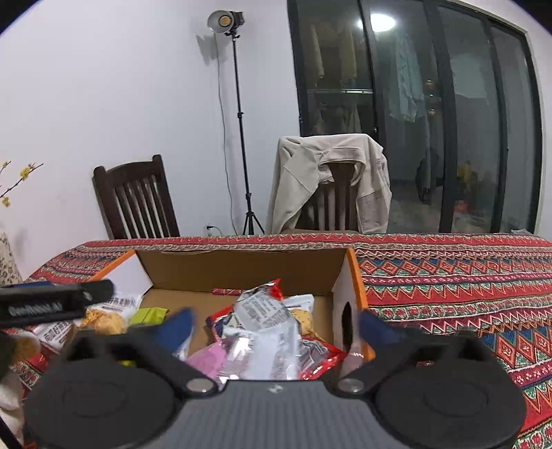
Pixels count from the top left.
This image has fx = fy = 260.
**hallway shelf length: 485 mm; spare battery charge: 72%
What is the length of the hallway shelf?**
485 mm

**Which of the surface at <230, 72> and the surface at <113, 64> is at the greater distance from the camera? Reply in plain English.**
Checking the surface at <230, 72> against the surface at <113, 64>, the farther from the camera turns out to be the surface at <230, 72>.

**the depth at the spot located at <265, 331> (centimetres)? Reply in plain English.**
From the viewpoint of this photo, the spot located at <265, 331> is 20.1 centimetres away.

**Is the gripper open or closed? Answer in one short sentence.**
The gripper is open.

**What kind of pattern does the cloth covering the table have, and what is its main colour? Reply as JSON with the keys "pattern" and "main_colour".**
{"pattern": "geometric", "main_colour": "red"}

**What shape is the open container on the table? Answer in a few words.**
A rectangular box

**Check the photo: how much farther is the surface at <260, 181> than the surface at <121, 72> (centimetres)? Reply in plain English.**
Along the depth axis, the surface at <260, 181> lies beyond the surface at <121, 72> by 101.0 centimetres.

